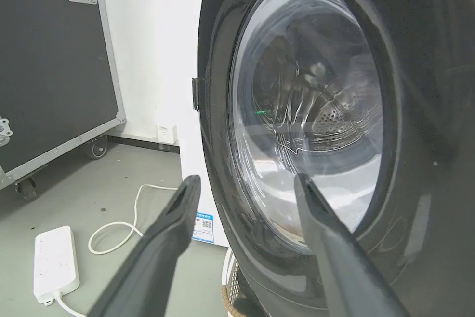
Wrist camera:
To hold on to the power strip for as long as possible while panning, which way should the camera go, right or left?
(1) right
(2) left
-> 2
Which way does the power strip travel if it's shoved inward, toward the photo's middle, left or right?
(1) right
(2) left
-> 1
